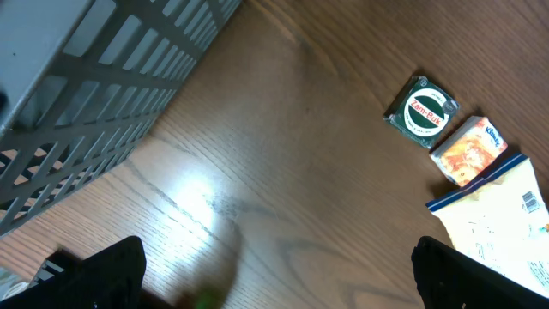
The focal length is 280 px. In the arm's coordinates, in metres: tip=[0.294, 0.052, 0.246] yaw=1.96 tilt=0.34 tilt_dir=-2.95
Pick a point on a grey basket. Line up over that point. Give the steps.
Grey basket: at (90, 86)
Going straight down, the gripper lands at: (261, 156)
Gap right in the image ≈ -0.092 m
Gap up in the image ≈ 0.061 m
Image right, in the arm's axes = (cos(yaw), sin(yaw)) = (cos(1.96), sin(1.96)) = (-0.379, 0.925)
Image up, in the arm's axes = (-sin(yaw), cos(yaw)) = (-0.925, -0.379)
Move = gap right * image right + gap up * image up = -0.092 * (-0.379, 0.925) + 0.061 * (-0.925, -0.379) = (-0.022, -0.108) m
Goal = tip + move = (0.294, 0.052) + (-0.022, -0.108) = (0.272, -0.056) m
Distance to move = sqrt((-0.022)^2 + (-0.108)^2) = 0.110 m
Lined up before the move (within 0.02 m)? 0.110 >= 0.02, so no
